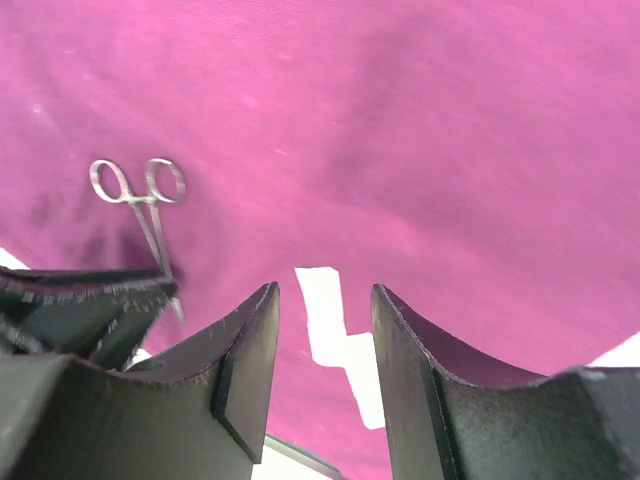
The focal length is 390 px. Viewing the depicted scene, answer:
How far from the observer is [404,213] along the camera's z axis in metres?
0.202

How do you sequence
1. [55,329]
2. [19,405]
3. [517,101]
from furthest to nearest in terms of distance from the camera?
[55,329], [517,101], [19,405]

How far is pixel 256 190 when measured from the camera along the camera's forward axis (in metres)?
0.222

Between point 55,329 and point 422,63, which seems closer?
point 422,63

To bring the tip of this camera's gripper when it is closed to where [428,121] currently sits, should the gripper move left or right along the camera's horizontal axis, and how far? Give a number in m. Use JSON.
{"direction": "right", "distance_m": 0.047}

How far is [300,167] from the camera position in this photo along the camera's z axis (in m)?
0.208

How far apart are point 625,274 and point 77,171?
12.51 inches

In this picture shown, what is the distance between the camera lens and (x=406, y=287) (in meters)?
0.221

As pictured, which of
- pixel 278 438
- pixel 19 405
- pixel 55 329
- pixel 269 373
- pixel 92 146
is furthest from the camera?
pixel 278 438

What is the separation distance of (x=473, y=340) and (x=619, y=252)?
85mm

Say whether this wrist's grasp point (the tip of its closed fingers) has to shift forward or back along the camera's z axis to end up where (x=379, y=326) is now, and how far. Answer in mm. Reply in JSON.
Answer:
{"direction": "back", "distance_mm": 23}

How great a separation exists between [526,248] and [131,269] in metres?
0.242

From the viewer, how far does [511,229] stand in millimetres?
189

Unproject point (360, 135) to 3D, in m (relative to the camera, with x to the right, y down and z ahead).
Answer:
(0.016, -0.054, 0.191)

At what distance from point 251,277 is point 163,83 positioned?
12.2cm

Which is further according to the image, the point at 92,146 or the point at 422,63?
the point at 92,146

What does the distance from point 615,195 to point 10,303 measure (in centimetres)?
27.2

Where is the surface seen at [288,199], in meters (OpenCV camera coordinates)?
(-0.022, -0.026, 0.218)

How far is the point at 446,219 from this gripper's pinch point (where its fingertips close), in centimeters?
8.3

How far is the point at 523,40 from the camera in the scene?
155 mm

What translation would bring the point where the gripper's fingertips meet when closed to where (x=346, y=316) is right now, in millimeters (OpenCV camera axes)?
(13, 25, 93)

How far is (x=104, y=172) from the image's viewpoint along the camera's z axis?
9.76 inches

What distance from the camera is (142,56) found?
206 mm

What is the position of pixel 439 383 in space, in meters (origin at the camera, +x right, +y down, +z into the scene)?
(0.018, 0.022, 0.062)

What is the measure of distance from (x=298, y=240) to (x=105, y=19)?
0.154 meters

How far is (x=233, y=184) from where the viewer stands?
8.82 inches

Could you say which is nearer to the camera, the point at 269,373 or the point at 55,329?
the point at 269,373
